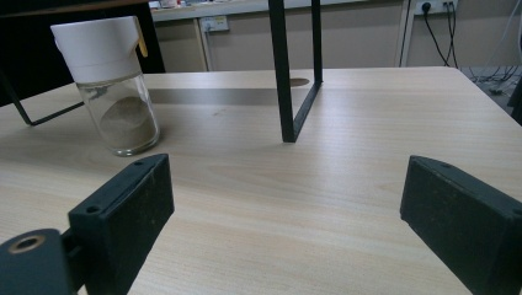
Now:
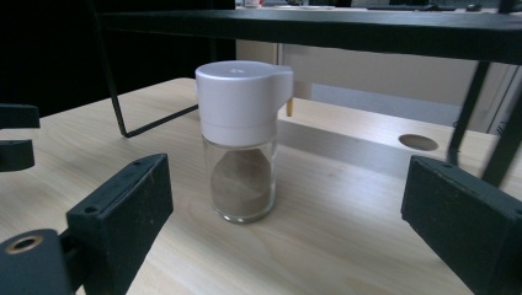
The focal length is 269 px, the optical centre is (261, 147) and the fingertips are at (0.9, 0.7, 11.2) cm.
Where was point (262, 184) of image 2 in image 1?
[141, 118]
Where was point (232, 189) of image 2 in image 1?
[116, 126]
